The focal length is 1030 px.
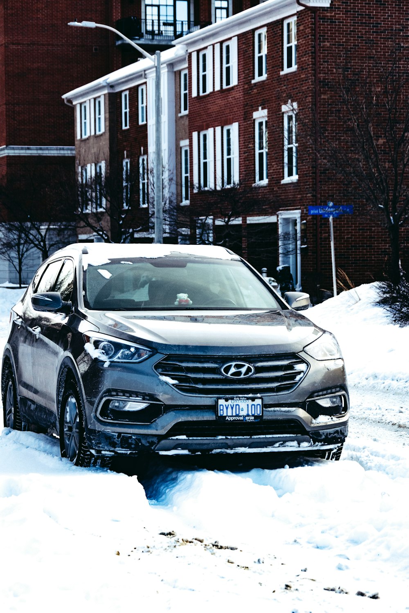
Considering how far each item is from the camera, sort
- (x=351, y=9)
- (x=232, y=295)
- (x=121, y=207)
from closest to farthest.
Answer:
1. (x=232, y=295)
2. (x=351, y=9)
3. (x=121, y=207)

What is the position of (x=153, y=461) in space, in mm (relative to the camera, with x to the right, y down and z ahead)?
(-363, 1119, 7414)

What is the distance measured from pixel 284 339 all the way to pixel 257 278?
5.27 ft

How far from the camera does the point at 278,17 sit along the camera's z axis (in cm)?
3253

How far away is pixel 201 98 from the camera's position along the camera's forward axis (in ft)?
126

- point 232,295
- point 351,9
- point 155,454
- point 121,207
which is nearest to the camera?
point 155,454

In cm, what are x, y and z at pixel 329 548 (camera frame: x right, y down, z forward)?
(65, 125, 534)

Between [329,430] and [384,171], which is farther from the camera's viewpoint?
[384,171]

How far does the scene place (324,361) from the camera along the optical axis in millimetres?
7141

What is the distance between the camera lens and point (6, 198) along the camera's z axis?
4872 cm

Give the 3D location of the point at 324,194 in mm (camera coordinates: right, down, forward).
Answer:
(3594, -3361, 30859)

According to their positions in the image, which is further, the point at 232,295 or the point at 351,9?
the point at 351,9

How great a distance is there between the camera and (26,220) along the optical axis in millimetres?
47469

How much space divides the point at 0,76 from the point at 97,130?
34.6 ft

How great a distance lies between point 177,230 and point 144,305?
2726 cm

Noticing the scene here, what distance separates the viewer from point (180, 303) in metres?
7.80

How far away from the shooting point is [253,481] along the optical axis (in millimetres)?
6668

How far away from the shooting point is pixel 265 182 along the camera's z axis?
33.7 meters

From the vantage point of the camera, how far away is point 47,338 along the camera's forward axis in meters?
7.91

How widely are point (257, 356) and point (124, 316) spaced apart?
1071 millimetres

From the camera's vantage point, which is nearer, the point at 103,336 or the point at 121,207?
the point at 103,336

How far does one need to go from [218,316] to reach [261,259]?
2670 cm

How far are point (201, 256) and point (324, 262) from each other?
22620mm
